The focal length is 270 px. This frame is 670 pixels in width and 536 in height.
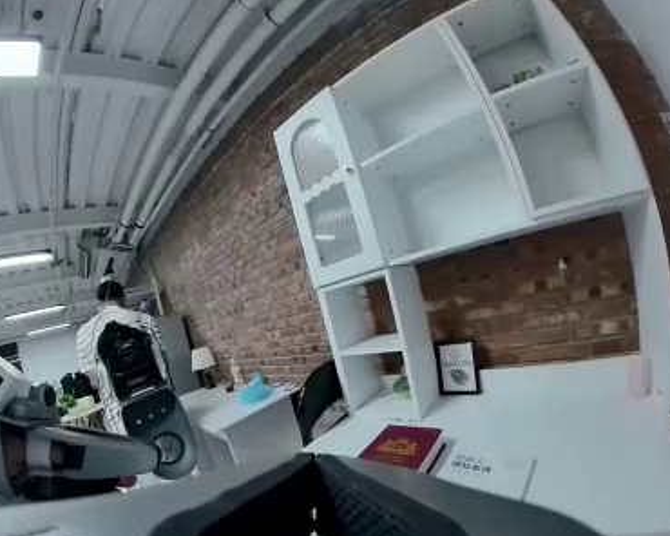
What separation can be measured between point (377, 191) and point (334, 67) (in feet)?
2.741

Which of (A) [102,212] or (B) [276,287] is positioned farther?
(A) [102,212]

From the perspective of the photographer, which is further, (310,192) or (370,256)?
(310,192)

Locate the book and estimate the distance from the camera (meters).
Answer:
(404, 448), 0.564 meters

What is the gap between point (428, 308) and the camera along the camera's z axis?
3.508 feet

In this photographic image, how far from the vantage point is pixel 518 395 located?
75.1 centimetres

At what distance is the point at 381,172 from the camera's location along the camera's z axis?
951 mm

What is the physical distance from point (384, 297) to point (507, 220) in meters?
0.573

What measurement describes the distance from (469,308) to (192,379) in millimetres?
2454

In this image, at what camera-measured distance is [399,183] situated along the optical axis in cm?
104.6

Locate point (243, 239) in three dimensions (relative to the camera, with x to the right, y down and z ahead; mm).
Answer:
(-608, -200, 1795)

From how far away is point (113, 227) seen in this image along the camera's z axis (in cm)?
272.7

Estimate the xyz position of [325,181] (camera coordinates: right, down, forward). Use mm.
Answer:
(-32, -295, 941)

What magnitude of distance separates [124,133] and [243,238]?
1.454 m

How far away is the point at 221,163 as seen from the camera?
6.316 ft

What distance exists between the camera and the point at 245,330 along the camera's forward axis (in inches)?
73.24

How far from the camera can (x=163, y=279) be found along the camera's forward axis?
112.33 inches

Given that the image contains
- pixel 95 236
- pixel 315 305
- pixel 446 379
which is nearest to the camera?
pixel 446 379
